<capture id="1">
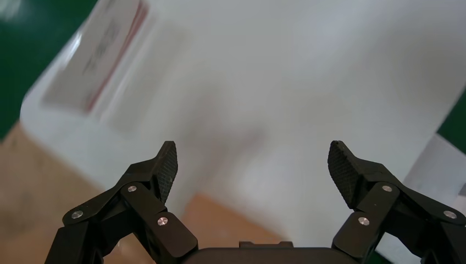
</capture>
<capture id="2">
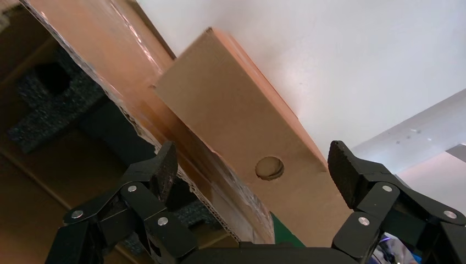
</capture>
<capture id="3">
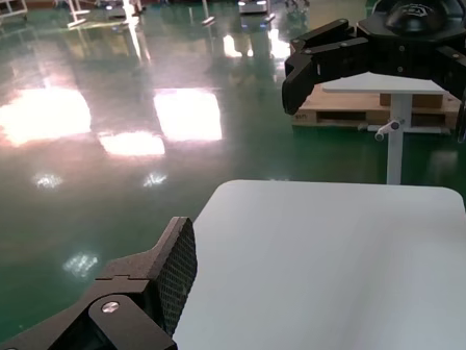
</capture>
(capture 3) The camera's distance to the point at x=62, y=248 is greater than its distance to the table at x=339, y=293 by 163.8cm.
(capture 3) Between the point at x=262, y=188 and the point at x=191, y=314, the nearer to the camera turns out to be the point at x=191, y=314.
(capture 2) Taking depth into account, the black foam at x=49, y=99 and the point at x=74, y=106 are 3.4cm apart.
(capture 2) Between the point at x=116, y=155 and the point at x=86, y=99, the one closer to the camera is the point at x=86, y=99.
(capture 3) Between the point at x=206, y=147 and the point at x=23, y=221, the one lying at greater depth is the point at x=206, y=147.
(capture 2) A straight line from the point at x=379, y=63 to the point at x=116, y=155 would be 46.8cm long.
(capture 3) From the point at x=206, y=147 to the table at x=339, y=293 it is 252.5cm.
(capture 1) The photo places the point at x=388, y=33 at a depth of 36.0cm.
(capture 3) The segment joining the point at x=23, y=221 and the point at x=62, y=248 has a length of 38.5cm.
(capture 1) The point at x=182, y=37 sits 33.7cm from the camera.
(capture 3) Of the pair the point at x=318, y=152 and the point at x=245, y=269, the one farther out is the point at x=318, y=152.
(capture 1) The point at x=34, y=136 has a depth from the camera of 32.0cm.
